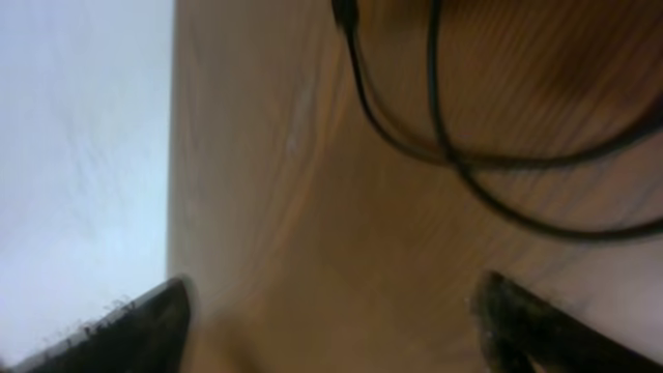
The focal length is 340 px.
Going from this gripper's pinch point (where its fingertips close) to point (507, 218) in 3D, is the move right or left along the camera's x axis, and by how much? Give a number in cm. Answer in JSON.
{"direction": "right", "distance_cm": 9.5}

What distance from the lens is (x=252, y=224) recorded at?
41.4cm

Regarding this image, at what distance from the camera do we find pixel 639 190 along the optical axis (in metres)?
0.134

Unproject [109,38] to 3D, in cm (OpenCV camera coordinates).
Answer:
(-28.4, -19.0, 43.2)

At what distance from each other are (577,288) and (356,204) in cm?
14.6

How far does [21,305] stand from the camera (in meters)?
0.677

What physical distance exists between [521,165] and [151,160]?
0.601 meters

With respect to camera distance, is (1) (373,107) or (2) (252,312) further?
(2) (252,312)

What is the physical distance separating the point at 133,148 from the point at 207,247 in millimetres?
208

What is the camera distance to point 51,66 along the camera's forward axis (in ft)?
1.374

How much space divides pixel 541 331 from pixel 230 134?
1.245ft

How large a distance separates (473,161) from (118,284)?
89.0 cm

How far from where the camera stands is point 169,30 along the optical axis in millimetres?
465

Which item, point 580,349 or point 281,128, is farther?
point 281,128

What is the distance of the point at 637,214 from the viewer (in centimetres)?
13.7

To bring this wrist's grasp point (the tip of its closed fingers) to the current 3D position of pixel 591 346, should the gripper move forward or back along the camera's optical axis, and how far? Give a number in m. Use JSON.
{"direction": "back", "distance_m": 0.037}

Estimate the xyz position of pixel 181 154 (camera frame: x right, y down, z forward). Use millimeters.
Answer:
(-243, -50, 557)

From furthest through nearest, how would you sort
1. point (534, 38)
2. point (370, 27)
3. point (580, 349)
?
1. point (370, 27)
2. point (534, 38)
3. point (580, 349)

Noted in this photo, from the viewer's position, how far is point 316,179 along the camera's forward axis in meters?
0.293

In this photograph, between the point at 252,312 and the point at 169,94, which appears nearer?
the point at 252,312

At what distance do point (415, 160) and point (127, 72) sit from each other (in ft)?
1.483

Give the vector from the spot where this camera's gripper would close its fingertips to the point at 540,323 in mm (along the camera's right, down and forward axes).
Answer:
(45, -5, -24)

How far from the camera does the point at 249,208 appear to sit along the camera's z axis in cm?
40.8

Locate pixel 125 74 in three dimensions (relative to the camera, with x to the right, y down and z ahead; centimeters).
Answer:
(-28.7, -15.7, 47.3)

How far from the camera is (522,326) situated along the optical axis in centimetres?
7.7

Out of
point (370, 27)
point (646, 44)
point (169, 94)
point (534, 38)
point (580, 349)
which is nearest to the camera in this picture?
point (580, 349)

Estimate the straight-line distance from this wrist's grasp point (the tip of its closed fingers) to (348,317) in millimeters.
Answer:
229
